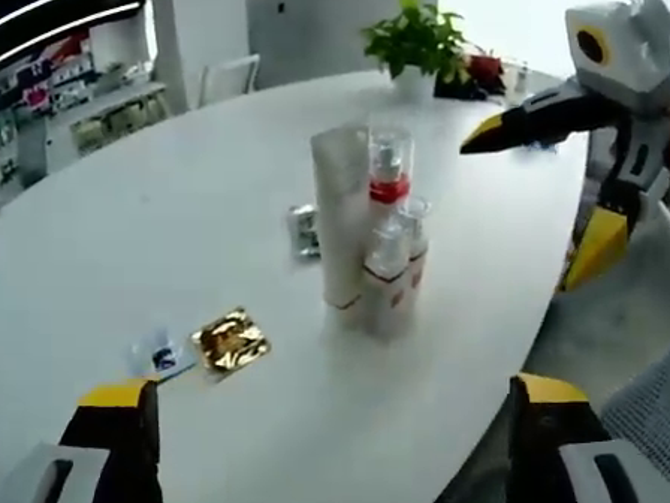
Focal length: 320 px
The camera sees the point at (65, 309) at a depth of 29.9 centimetres.
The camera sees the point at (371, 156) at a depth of 22.4 centimetres.
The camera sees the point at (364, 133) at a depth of 20.3 centimetres.
